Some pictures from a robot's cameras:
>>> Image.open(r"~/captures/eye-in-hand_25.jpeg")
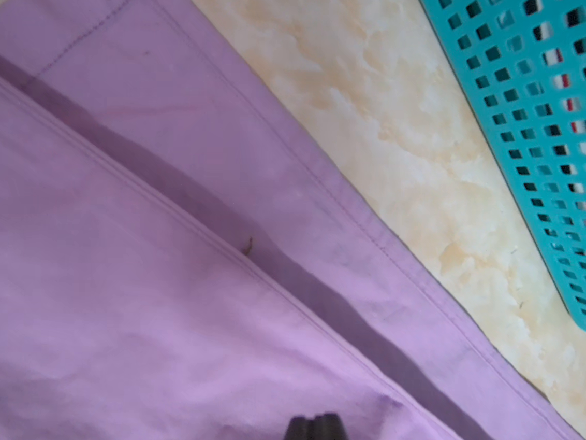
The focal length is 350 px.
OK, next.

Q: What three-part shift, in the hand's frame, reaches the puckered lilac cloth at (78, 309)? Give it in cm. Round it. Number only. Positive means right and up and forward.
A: (-8, 1, 3)
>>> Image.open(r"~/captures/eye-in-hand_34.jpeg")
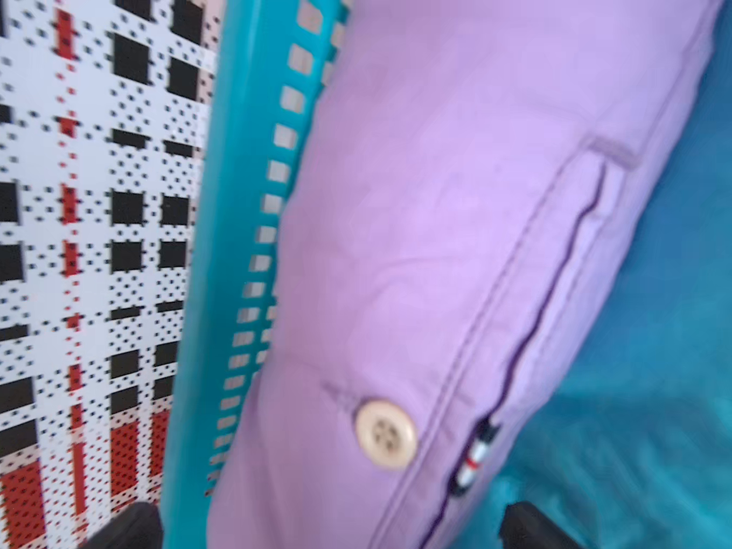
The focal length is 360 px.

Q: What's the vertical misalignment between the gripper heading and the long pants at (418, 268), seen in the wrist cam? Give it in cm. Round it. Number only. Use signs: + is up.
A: 6
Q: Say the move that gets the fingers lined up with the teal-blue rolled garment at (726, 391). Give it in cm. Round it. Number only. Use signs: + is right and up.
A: (8, 4)
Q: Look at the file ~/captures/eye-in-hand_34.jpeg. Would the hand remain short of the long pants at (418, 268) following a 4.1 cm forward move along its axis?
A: No
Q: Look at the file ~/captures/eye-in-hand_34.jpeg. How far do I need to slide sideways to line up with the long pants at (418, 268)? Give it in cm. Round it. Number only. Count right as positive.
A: 2
